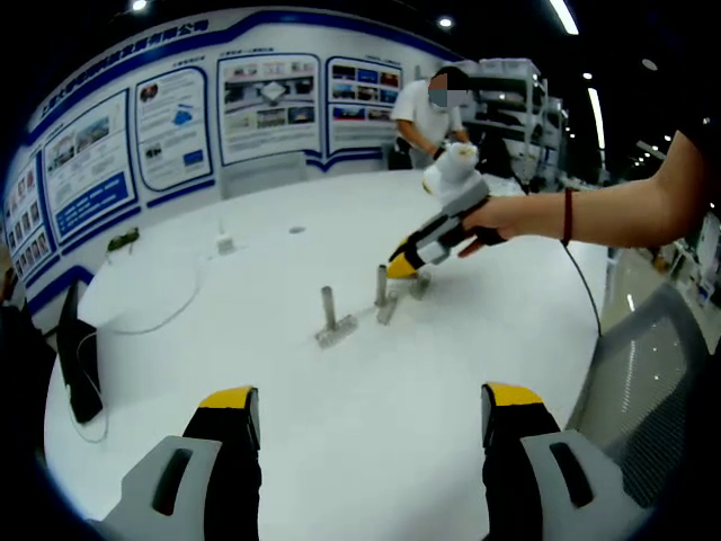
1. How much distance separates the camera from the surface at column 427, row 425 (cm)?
17.8
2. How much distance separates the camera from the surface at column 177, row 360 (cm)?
22.0
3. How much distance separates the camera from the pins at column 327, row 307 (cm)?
25.9
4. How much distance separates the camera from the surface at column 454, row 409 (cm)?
18.9
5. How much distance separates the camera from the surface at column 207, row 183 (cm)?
163.3
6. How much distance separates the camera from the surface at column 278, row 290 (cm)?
34.6
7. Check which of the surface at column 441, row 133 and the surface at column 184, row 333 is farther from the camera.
surface at column 441, row 133
